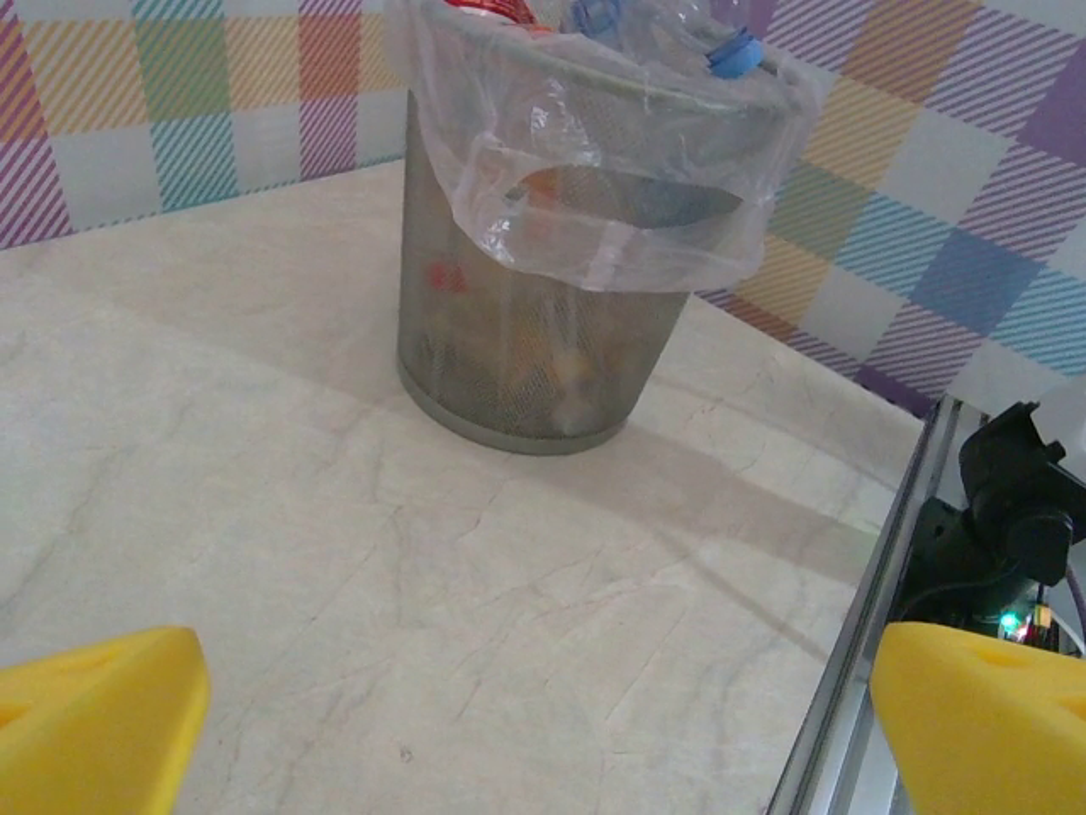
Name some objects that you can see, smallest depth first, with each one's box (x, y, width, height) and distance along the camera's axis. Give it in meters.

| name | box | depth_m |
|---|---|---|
| clear plastic bag | [385, 0, 433, 292] | 0.338 |
| mesh trash can | [394, 0, 402, 455] | 0.454 |

